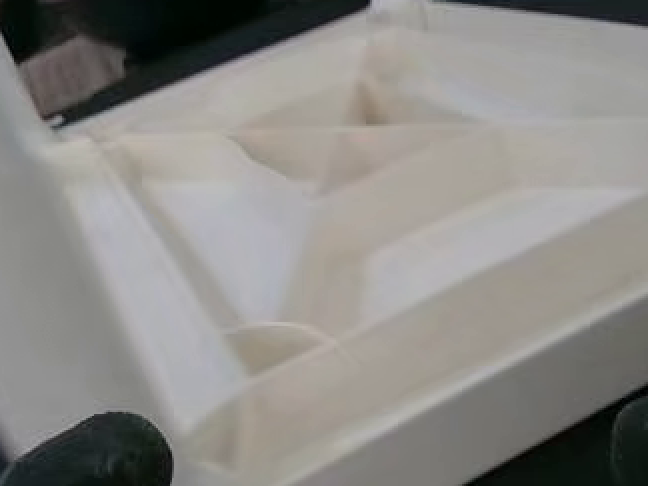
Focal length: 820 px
Operator: Camera-to-pixel (263, 161) range? No need to be exact. Write numbers in words.
Robot: Four hundred ten millimetres
Operator: Say which is more distant from the camera: pixel (533, 349) or pixel (63, 303).
Robot: Pixel (533, 349)
Operator: Need to know the nearer one: pixel (405, 457) or pixel (349, 107).
Robot: Pixel (405, 457)
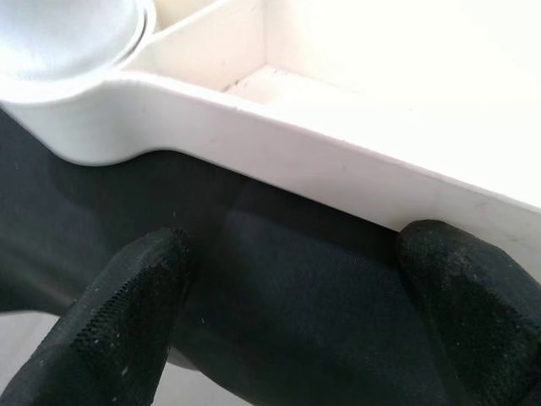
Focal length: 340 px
Operator: Camera-to-pixel (412, 196) range? No need to be exact. Write numbers in words.
Robot: Eighty-eight millimetres
Operator: Say which is more distant from the camera: pixel (211, 183) or pixel (385, 371).
Robot: Pixel (211, 183)
Operator: Need to know the nearer one: pixel (80, 178) or pixel (399, 289).
Robot: Pixel (399, 289)
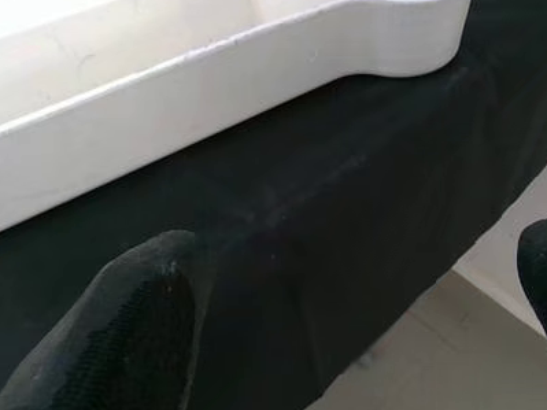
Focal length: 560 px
Operator: Camera-to-pixel (276, 69) range? No need to be exact. Write numbers in words.
Robot: One hundred eighty-nine millimetres
Operator: Say which is more distant from the camera: pixel (130, 159) or pixel (475, 113).
Robot: Pixel (475, 113)
Operator: Need to know the nearer one: pixel (110, 384) or pixel (48, 36).
Robot: Pixel (110, 384)
